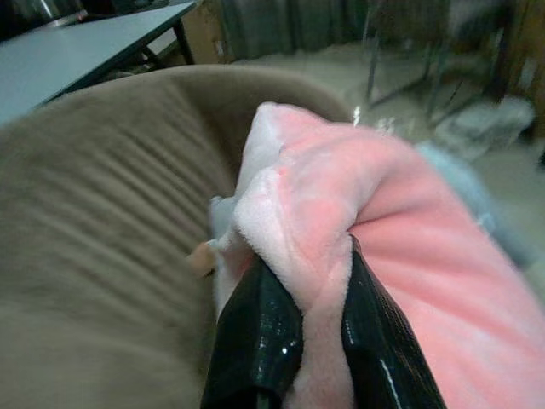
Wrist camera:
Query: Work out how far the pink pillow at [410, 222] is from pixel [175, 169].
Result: Just about 49.1 centimeters.
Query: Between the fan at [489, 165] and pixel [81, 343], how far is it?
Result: I don't see the fan anywhere in the frame.
